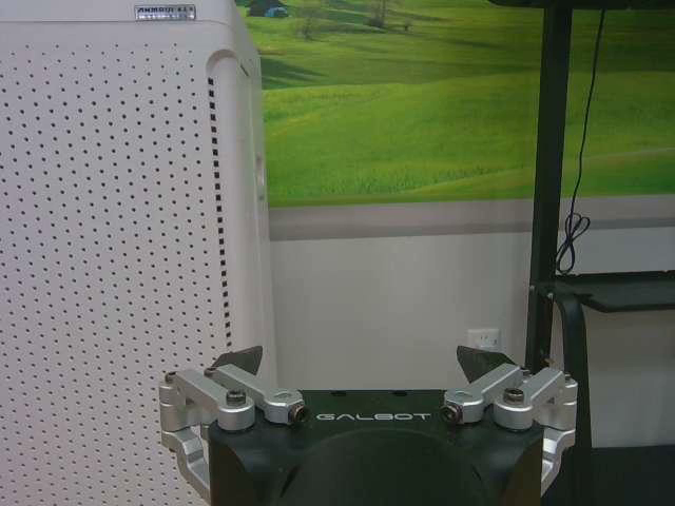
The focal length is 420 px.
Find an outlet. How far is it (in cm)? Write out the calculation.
Pixel: (481, 337)
Endpoints: (467, 339), (500, 339)
Size in pixels = 500 - 467 = 33 px
True size ≈ 8.9 cm
Distance from the camera = focal length × true size / size in pixels = 420 × 8.9 / 33 = 113.3 cm
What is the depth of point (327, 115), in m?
1.014
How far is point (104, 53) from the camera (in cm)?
48.9
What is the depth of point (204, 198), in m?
0.523
